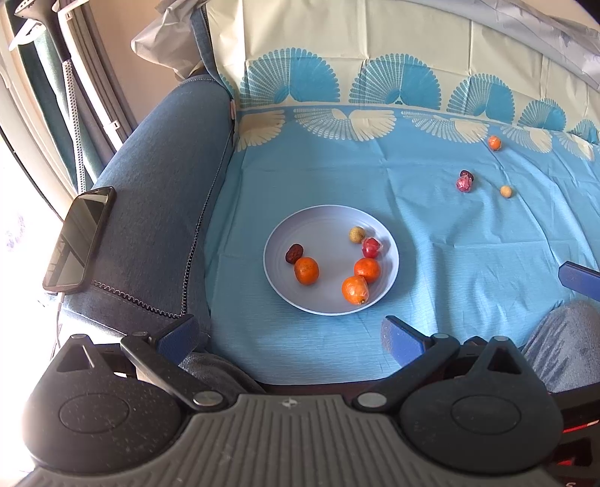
If I'm looking through this camera, how far away is the pale round fruit @ <356, 234> (centimetres)? Number only.
42.4

What depth would a depth sensor at the camera report for the spot at pixel <224, 162> (centimetres)? Number only.
58.7

How far back from the lens is the dark date @ <293, 253> (centimetres)? Number only.
41.6

how much further is the spot at pixel <245, 17> than the spot at pixel <412, 291> from the cam
Give it in centimetres. Number only.
13.7

Where in the image do you see the phone, and how far from the camera (in centimetres)?
<77, 240>, 27.1 cm

